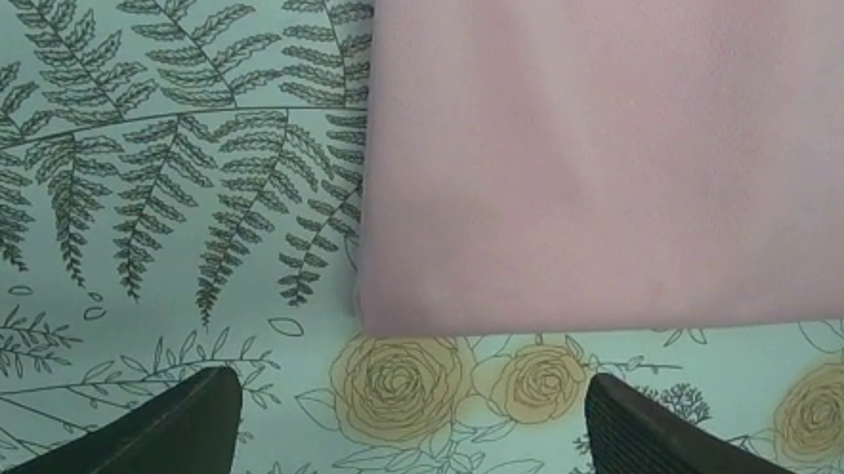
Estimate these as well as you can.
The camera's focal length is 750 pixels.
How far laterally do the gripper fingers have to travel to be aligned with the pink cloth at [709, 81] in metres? 0.075 m to the right
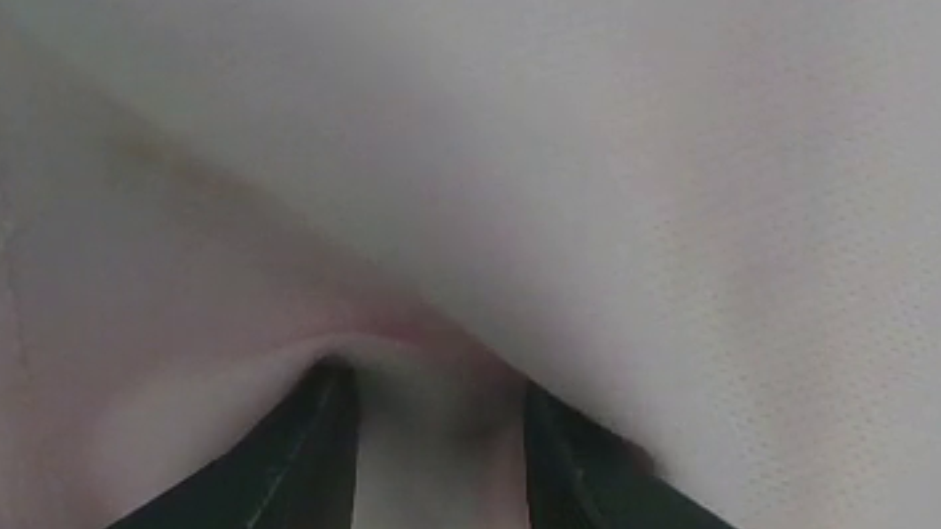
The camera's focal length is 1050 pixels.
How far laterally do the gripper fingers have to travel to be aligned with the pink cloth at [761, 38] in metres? 0.047 m to the right
